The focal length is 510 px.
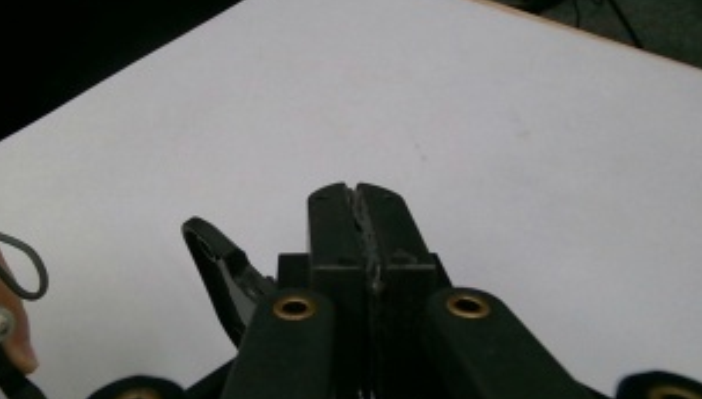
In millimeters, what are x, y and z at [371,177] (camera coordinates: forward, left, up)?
(368, -14, 16)

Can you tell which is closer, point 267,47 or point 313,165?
point 313,165

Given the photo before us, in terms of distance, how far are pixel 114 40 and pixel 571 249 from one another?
80.3cm

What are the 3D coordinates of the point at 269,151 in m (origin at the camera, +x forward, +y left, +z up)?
(0.403, 0.066, 0.038)

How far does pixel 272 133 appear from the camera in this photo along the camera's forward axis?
1.367ft

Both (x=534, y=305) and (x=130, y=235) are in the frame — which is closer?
(x=534, y=305)

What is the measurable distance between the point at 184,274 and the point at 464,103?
25.1 cm

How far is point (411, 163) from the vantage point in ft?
1.22

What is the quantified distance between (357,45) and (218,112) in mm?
148

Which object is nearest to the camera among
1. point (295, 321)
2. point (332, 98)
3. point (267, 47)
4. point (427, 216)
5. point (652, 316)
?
point (295, 321)

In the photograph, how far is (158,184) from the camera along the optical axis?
39.8 cm

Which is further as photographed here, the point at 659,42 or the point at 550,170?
the point at 659,42

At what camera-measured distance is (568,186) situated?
0.34 meters

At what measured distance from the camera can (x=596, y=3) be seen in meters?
1.75

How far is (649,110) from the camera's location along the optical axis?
37.5 cm

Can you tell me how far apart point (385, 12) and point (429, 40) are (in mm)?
73

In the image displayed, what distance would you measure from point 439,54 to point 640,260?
24.1 cm

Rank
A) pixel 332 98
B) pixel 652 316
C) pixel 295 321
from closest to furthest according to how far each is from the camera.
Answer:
pixel 295 321, pixel 652 316, pixel 332 98

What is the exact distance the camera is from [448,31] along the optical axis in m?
0.47

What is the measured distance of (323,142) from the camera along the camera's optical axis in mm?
400

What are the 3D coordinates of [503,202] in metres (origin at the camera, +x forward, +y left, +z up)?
(0.339, -0.099, -0.002)

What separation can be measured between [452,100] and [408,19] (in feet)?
0.44

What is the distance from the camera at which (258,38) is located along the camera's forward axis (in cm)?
52.3
